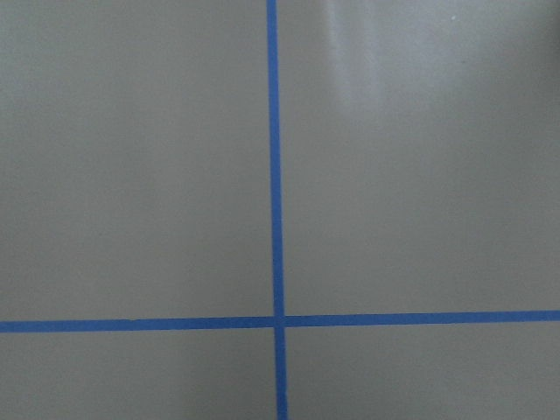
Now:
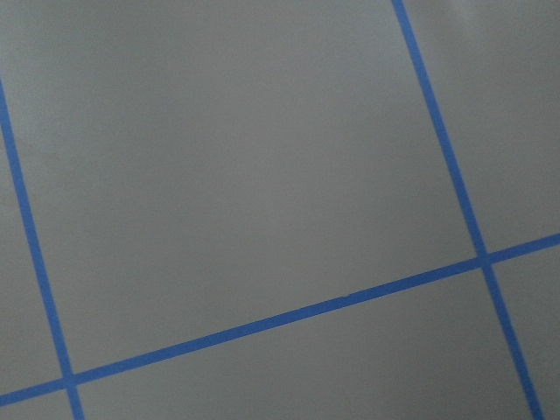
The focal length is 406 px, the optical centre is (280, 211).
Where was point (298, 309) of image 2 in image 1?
[83, 319]
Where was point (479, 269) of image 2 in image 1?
[272, 328]
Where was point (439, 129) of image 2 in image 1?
[274, 184]
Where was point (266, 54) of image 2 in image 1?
[133, 67]
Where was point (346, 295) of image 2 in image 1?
[134, 318]
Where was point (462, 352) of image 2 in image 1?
[230, 405]
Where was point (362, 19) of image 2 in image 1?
[234, 61]
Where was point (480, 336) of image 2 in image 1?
[253, 395]
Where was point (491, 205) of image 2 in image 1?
[301, 269]
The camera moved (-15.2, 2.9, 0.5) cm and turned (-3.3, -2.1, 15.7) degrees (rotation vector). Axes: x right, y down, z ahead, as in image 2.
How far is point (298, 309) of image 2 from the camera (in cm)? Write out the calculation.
Same point in image 1: (83, 319)
Lens distortion: small
Corrected for the turn = (83, 319) rotated by (3.3, 2.1, -15.7) degrees = (136, 339)
Disparity in x = 136 - 298 = -162 px
Pixels from centre = 136 - 280 = -144 px
Depth = (focal length * move right - pixels from centre * move ahead) / disparity = (406 * (-15.2) - (-144) * 0.5) / (-162) = (-6171.2 - (-72)) / (-162) = -6099.2 / (-162) = 37.6 cm
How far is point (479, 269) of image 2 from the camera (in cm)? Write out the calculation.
Same point in image 1: (272, 328)
Lens distortion: small
Corrected for the turn = (272, 328) rotated by (3.3, 2.1, -15.7) degrees = (315, 299)
Disparity in x = 315 - 479 = -164 px
Pixels from centre = 315 - 280 = 35 px
Depth = (focal length * move right - pixels from centre * move ahead) / disparity = (406 * (-15.2) - 35 * 0.5) / (-164) = (-6171.2 - 17.5) / (-164) = -6188.7 / (-164) = 37.7 cm
